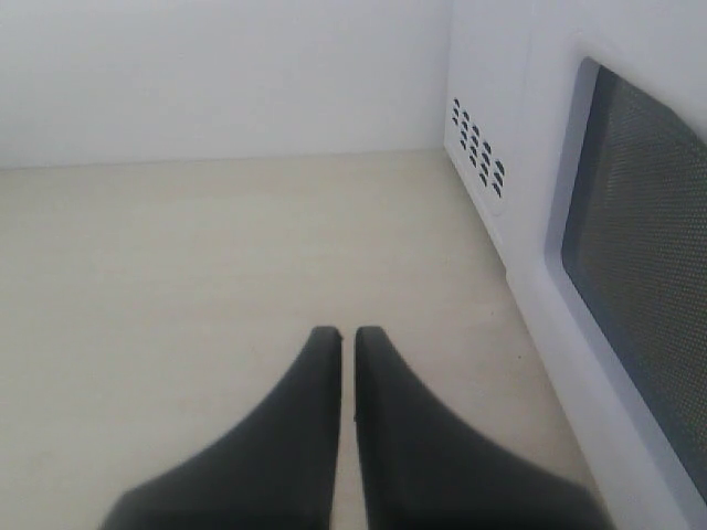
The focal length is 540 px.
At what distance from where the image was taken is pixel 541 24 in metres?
0.33

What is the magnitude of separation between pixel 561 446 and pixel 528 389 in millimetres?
44

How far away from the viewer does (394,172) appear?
2.079ft

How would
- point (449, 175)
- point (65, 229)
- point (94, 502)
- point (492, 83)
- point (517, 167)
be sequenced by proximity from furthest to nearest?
1. point (449, 175)
2. point (65, 229)
3. point (492, 83)
4. point (517, 167)
5. point (94, 502)

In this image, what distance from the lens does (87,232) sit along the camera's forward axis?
0.55 meters

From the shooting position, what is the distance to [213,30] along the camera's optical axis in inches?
23.12

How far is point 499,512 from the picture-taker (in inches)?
2.01

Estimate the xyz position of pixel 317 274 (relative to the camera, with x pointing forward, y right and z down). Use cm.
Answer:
(47.1, -2.9, 2.9)

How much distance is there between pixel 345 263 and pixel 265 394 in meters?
0.16

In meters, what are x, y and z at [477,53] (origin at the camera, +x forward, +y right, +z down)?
(0.482, 0.112, -0.165)

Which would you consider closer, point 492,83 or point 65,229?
point 492,83

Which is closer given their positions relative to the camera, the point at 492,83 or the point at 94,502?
the point at 94,502

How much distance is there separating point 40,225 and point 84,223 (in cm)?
4.4

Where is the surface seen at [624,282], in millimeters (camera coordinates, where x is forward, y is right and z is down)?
(262, 130, 20)

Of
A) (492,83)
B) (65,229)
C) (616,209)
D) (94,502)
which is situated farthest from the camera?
(65,229)

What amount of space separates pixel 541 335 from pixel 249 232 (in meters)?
0.29

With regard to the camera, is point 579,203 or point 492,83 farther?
point 492,83

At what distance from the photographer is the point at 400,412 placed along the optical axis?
3.15 inches

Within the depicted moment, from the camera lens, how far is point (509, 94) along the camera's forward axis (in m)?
0.40

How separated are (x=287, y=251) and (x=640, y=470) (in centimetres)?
33.5

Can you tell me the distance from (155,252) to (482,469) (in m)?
0.49

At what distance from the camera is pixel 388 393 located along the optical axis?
0.09m

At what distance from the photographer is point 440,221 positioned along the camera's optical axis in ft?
1.76
